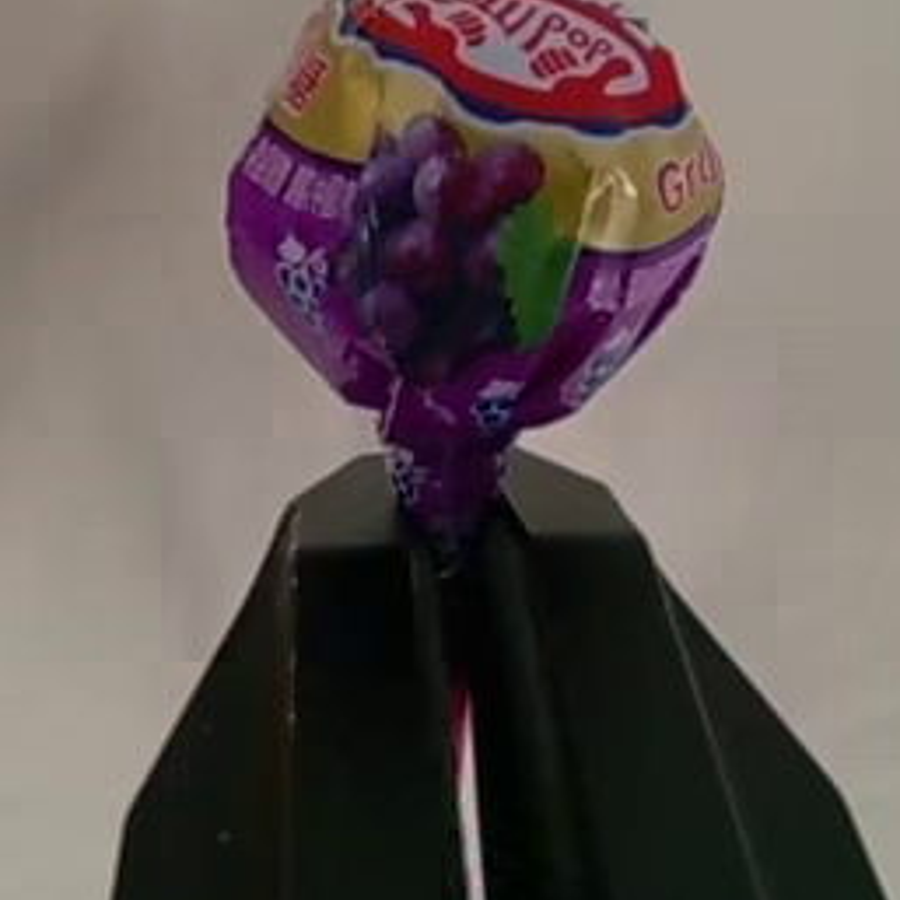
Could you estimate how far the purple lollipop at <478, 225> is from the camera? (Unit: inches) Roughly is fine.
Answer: 3
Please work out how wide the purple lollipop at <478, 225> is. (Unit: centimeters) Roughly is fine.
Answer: 3
